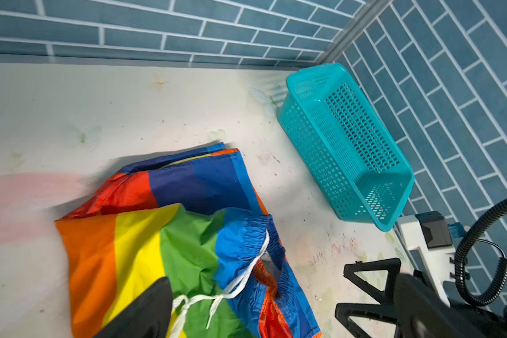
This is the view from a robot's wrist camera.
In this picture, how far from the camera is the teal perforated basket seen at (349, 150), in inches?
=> Around 26.3 in.
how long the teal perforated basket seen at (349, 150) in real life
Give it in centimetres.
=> About 35.5 cm, I think.
